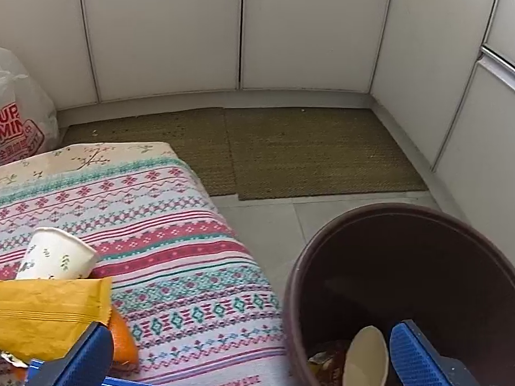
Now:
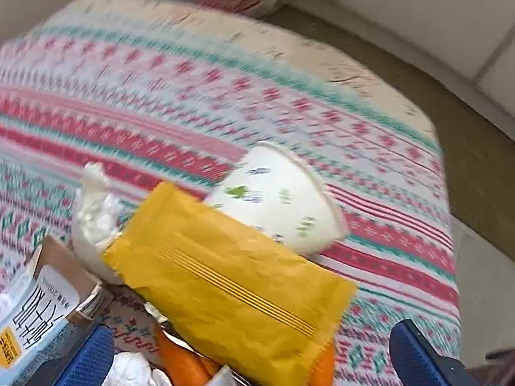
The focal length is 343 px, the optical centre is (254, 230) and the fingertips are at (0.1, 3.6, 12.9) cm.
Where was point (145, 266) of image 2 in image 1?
out of view
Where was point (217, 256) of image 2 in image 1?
[17, 302]
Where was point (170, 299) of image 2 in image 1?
[3, 338]
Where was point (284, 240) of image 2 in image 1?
[55, 277]
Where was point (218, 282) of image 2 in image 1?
[23, 315]
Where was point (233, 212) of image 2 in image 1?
[22, 277]
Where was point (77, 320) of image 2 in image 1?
out of view
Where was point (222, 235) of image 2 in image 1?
[17, 290]
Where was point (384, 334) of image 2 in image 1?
[170, 300]
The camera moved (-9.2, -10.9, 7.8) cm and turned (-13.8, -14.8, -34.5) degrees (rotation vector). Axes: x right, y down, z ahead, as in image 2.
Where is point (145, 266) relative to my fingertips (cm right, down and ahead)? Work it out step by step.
Same point in image 1: out of view, so can't triangulate
Depth by eye ≈ 17.0 cm
Right of the camera ≈ -5.6 cm
Down from the camera ≈ 1.8 cm
Offset = (right, down, depth) − fingertips = (-5.6, 1.8, 17.0) − (0.1, 3.6, 12.9) = (-5.7, -1.8, 4.1) cm
If I closed now, would that point be between the fingertips? no
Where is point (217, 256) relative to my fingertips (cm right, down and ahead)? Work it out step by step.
Same point in image 1: (17, 302)
Lens distortion: too large to triangulate
Depth by eye ≈ 17.6 cm
Right of the camera = (x − centre x) × depth / focal length = (217 − 254) × 17.6 / 343 = -1.9 cm
Down from the camera = (y − centre y) × depth / focal length = (256 − 230) × 17.6 / 343 = 1.3 cm
Offset = (right, down, depth) − fingertips = (-1.9, 1.3, 17.6) − (0.1, 3.6, 12.9) = (-2.0, -2.3, 4.7) cm
If I closed now, would that point be between the fingertips? no
